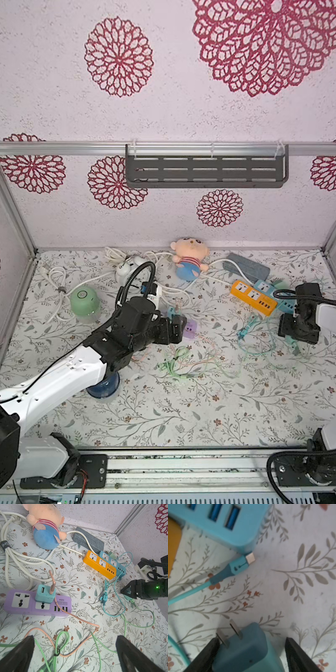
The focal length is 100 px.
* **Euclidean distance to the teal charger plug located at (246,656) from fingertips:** 25 mm
